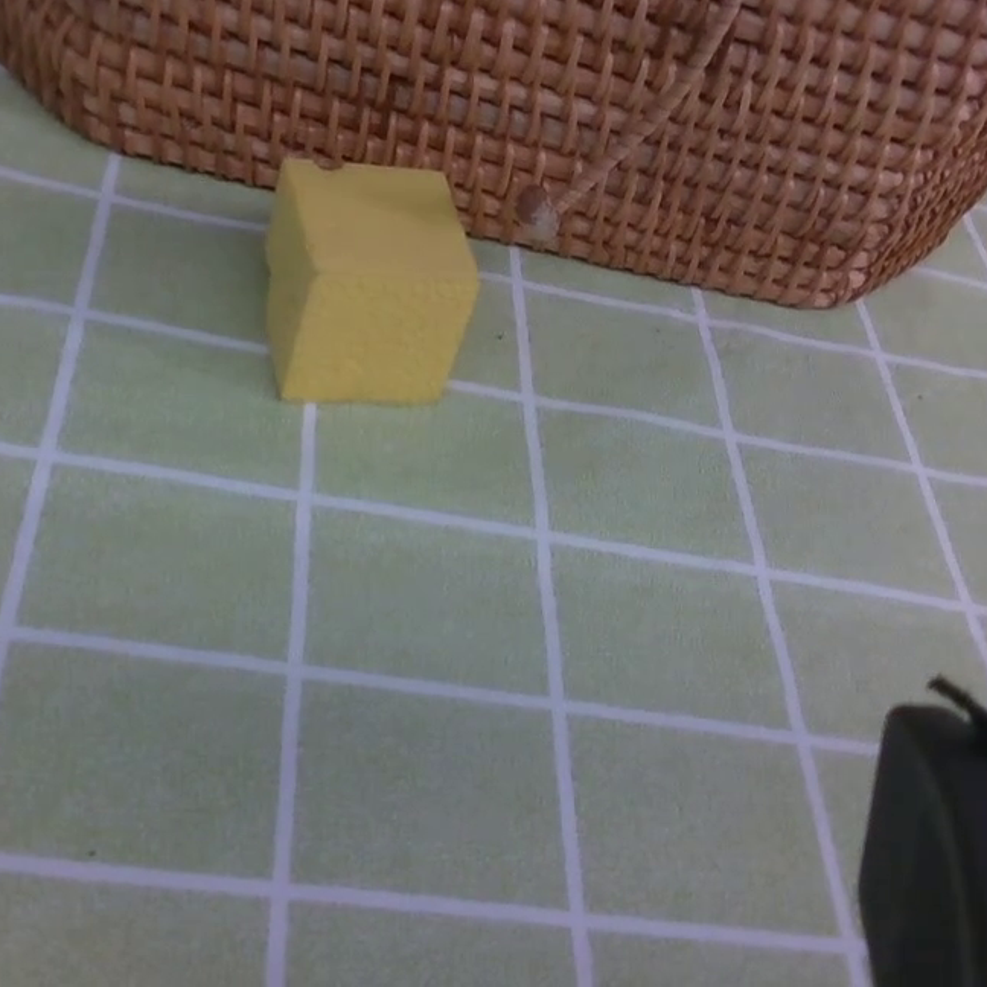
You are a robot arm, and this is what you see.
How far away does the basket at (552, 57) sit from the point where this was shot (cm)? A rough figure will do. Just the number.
29
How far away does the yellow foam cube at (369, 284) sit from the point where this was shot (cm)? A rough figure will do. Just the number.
26
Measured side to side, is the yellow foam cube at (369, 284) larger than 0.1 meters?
no
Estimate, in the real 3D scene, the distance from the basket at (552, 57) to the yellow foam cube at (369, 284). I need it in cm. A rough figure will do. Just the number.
7
